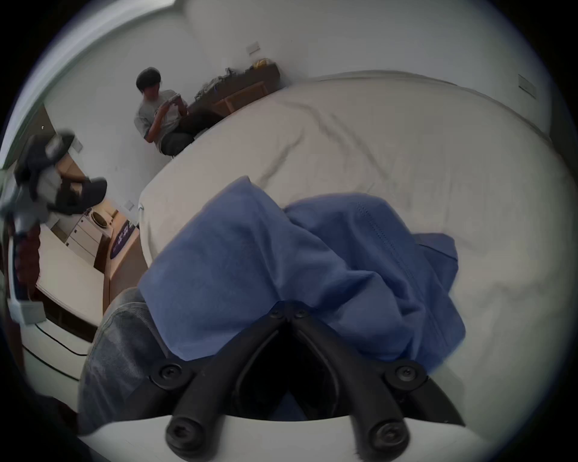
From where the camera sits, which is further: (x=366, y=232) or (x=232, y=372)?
(x=366, y=232)

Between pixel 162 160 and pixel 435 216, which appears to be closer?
pixel 435 216

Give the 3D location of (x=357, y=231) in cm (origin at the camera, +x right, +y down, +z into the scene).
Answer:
(4.9, 0.0, 11.8)

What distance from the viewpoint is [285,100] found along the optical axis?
567 mm

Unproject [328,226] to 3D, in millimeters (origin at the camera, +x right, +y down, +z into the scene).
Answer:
(29, -4, 126)

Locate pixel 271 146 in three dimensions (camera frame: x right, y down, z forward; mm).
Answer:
(-32, -152, 280)

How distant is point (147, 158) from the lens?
4.456ft

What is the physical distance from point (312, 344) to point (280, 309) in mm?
32

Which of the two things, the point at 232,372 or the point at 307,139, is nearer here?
the point at 232,372

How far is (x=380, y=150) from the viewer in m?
0.181

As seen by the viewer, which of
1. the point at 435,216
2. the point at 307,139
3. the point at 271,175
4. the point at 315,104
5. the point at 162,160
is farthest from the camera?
the point at 162,160

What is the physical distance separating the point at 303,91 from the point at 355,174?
2.362 ft

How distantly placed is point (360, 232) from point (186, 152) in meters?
0.760

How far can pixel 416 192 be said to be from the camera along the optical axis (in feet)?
0.420

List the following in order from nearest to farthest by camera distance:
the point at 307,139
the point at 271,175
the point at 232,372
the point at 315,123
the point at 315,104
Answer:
the point at 232,372, the point at 271,175, the point at 307,139, the point at 315,123, the point at 315,104

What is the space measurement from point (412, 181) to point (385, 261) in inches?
3.80

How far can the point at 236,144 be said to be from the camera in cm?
36.2

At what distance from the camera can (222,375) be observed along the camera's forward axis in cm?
4.3

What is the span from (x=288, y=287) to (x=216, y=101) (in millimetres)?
1503

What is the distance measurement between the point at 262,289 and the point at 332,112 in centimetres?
38.1

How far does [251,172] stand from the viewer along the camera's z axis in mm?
244

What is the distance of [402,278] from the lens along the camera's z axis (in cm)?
9.4

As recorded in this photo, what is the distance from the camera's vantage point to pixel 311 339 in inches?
2.65
